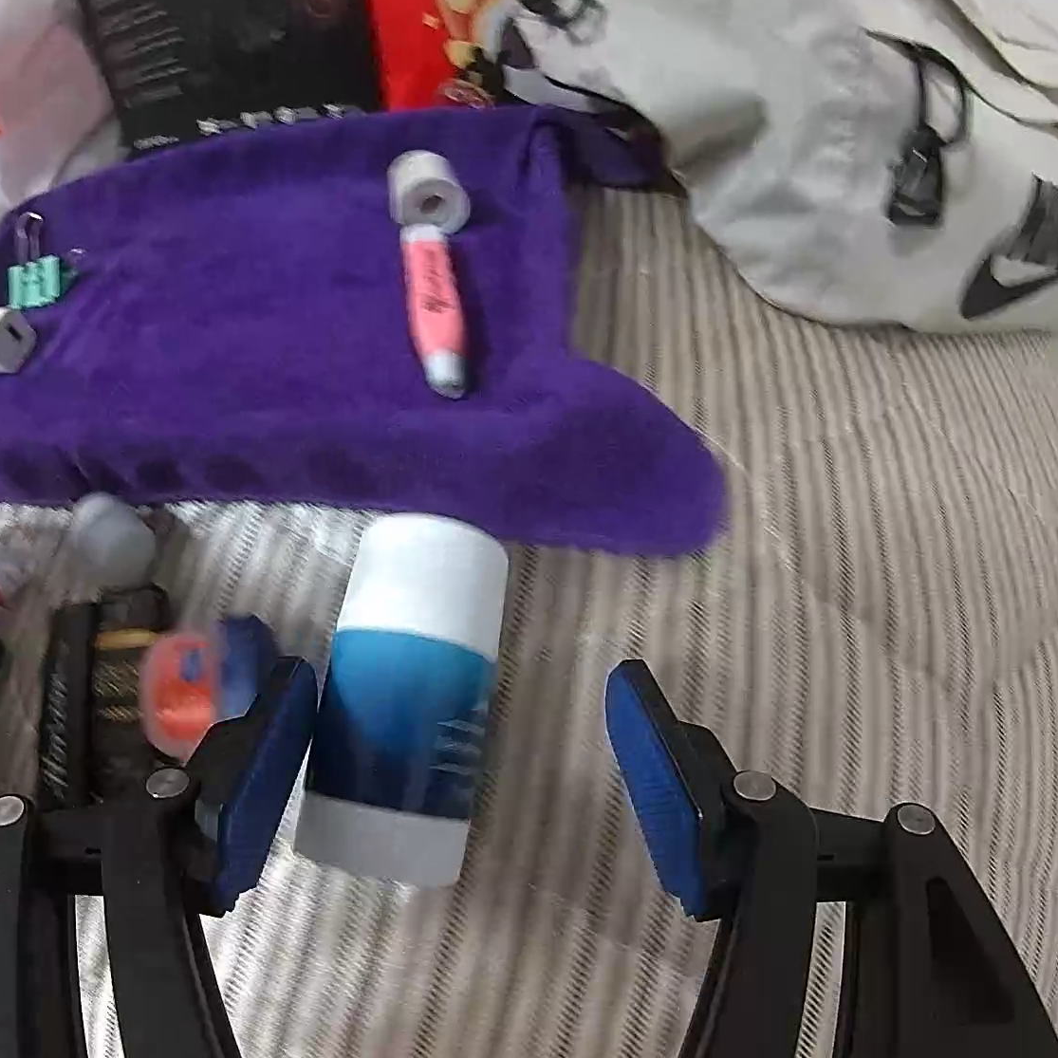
Looking at the image, the blue-and-white cylindrical container at (397, 753) is positioned relative to the pink pen-shaped tube in this vertical direction: down.
toward the pink pen-shaped tube, the camera-relative depth direction for the blue-and-white cylindrical container at (397, 753): farther
